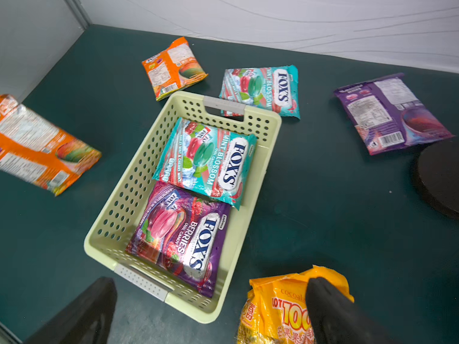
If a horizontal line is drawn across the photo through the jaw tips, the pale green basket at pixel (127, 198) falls above it.
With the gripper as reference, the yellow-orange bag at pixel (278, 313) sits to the right.
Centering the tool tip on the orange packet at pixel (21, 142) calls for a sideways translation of 31 cm left.
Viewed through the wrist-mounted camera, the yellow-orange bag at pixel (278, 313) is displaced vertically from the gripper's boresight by 16 cm down.
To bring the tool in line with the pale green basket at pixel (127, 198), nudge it left.
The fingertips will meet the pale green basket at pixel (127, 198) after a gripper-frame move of 14 cm left, 10 cm down and 23 cm forward.
